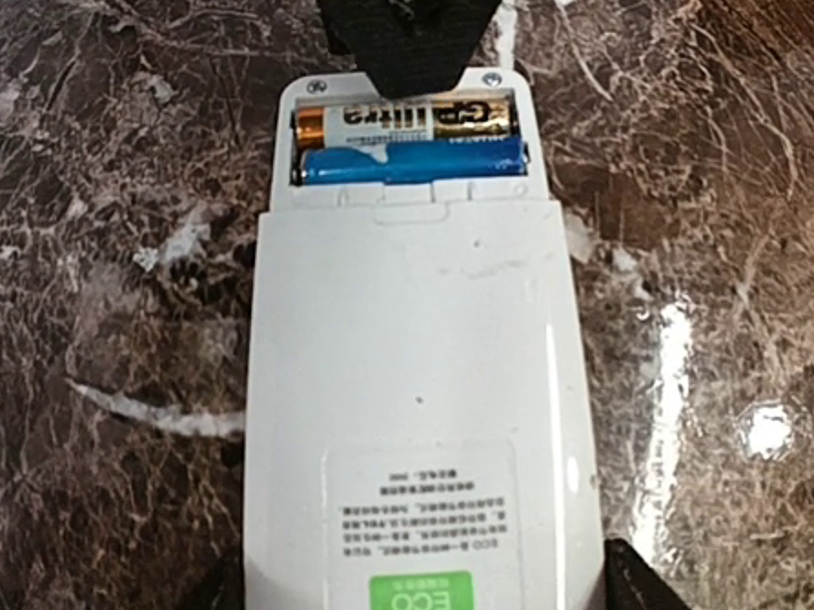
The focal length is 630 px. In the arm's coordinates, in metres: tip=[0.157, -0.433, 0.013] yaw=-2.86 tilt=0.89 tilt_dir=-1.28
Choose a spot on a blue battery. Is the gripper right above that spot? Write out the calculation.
Blue battery: pixel (419, 161)
Going straight down, the gripper lands at: (429, 577)
Gap right in the image ≈ -0.001 m
Gap up in the image ≈ 0.073 m
Image right, in the arm's axes = (cos(yaw), sin(yaw)) = (cos(-2.86), sin(-2.86)) = (-0.961, -0.278)
Image up, in the arm's axes = (-sin(yaw), cos(yaw)) = (0.278, -0.961)
Move = gap right × image right + gap up × image up = -0.001 × (-0.961, -0.278) + 0.073 × (0.278, -0.961) = (0.021, -0.070) m
Goal = tip + move = (0.157, -0.433) + (0.021, -0.070) = (0.178, -0.503) m
Length of the move = √(0.021² + (-0.070)²) = 0.073 m
Lined up (within 0.02 m)? 0.073 ≥ 0.02, so no
